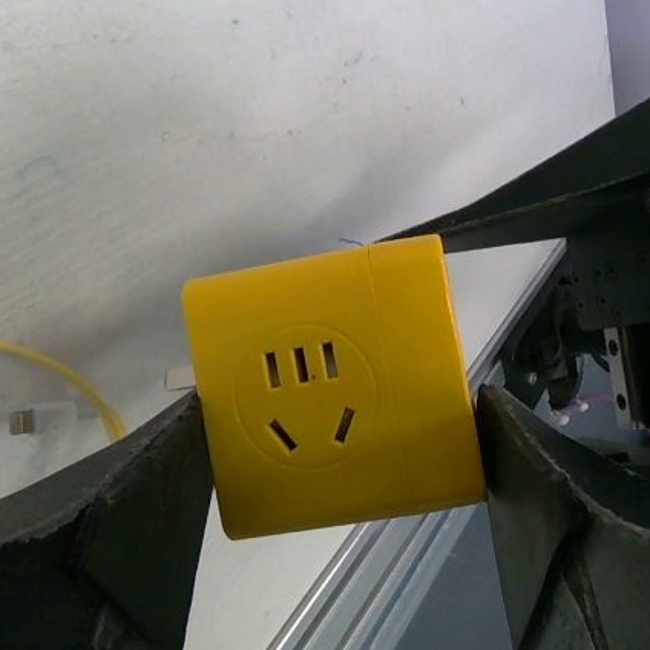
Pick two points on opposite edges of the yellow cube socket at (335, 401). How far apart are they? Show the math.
True size ≈ 5.8 cm
Edge pixels: (308, 258), (358, 521)
Size in the image = sqrt((358 - 308)^2 + (521 - 258)^2) = 268 px
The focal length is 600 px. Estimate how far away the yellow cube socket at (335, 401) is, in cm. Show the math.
Distance from the camera = focal length * true size / size in the image = 600 * 5.8 / 268 = 13.0 cm
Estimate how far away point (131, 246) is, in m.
0.204
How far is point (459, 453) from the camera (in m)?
0.127
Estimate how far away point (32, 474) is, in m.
0.183
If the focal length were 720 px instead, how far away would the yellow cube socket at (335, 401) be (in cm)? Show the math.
Distance from the camera = focal length * true size / size in the image = 720 * 5.8 / 268 = 15.6 cm
